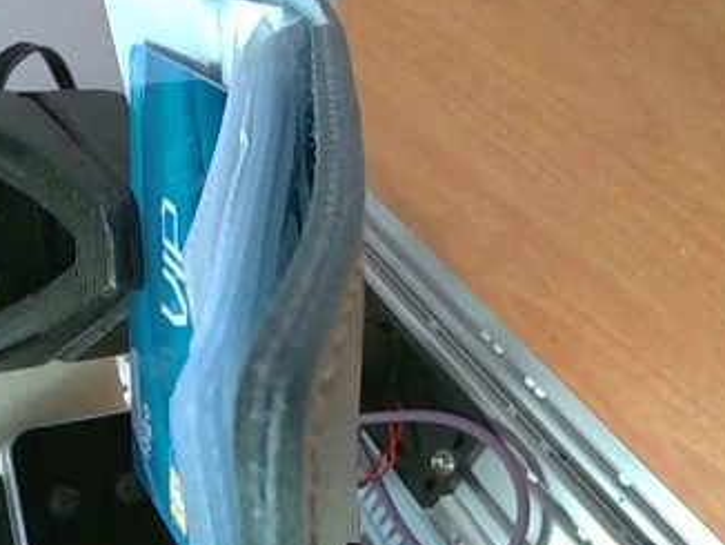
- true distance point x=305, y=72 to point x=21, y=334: 10.7 cm.
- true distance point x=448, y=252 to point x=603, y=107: 13.3 cm.
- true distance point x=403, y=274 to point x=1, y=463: 39.9 cm.
